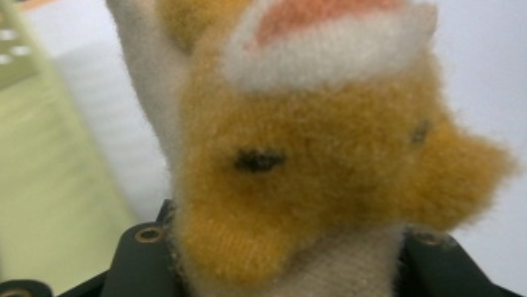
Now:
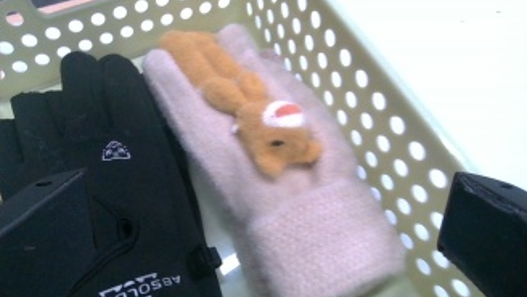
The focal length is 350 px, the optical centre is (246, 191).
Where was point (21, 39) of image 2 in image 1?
out of view
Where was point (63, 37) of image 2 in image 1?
out of view
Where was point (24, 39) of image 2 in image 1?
out of view
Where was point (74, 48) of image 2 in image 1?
out of view
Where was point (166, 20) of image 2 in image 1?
out of view
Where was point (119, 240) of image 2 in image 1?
out of view
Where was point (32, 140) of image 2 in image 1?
out of view
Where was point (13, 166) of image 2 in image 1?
out of view
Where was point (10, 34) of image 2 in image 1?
out of view
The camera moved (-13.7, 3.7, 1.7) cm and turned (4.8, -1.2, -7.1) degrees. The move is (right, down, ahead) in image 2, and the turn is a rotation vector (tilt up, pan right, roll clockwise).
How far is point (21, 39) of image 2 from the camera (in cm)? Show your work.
In image 1: out of view, so can't triangulate
Depth ~ 22.0 cm
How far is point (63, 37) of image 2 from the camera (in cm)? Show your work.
In image 1: out of view, so can't triangulate
Depth ~ 22.9 cm
